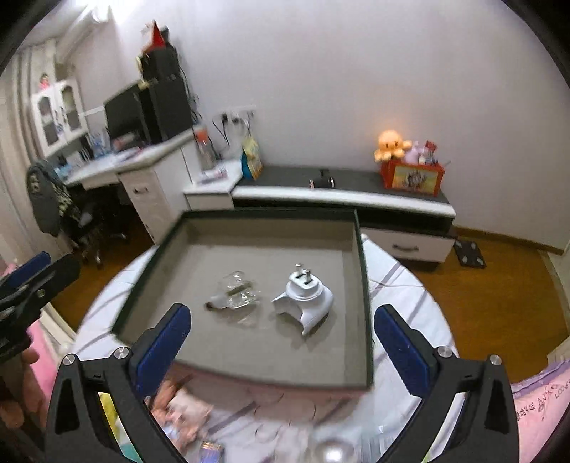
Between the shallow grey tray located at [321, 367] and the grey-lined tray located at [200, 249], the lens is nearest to the shallow grey tray.
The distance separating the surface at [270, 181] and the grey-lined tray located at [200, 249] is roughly 36.0 inches.
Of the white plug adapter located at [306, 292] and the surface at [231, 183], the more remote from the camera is the surface at [231, 183].
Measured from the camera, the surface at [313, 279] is 8.7 inches away.
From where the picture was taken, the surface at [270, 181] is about 46.9 inches away.
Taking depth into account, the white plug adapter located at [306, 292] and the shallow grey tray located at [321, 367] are 3.3 inches apart.
